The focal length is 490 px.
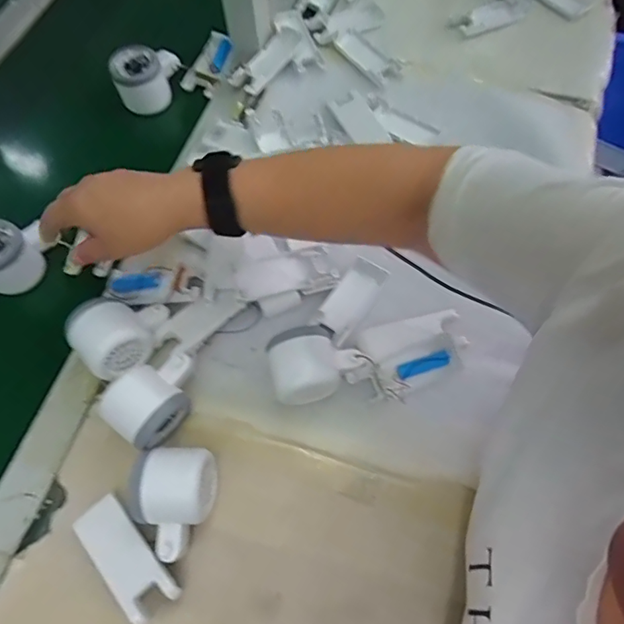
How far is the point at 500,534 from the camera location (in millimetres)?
286

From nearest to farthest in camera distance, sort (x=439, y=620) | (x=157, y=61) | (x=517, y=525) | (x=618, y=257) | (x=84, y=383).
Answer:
(x=618, y=257)
(x=517, y=525)
(x=439, y=620)
(x=84, y=383)
(x=157, y=61)

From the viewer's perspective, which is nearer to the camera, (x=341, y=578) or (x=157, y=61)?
(x=341, y=578)

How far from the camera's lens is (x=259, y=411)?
1.462 ft

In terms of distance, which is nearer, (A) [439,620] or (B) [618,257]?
(B) [618,257]

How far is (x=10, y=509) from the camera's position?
41.4cm

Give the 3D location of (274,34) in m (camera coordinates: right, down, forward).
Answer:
(-0.046, -0.336, 0.619)

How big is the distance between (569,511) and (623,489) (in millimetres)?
32

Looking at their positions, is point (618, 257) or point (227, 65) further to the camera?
point (227, 65)

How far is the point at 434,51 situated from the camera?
0.627 m

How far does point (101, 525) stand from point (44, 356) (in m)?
0.255

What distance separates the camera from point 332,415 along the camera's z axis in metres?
0.436

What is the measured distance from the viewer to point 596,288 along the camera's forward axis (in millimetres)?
247

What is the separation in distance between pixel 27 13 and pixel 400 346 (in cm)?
68.5

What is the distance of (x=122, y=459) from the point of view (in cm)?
42.7

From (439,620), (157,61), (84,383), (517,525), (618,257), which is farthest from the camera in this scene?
(157,61)

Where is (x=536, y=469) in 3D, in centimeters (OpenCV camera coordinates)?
(12.5, 8.8, 27.0)

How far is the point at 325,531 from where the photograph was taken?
40.4 centimetres

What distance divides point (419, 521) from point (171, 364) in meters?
0.246

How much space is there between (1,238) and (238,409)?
28.3 centimetres

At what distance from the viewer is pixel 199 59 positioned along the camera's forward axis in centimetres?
60.9

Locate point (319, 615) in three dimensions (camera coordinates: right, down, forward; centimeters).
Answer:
(0.6, 24.0, 37.7)

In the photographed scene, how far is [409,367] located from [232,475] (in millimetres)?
183
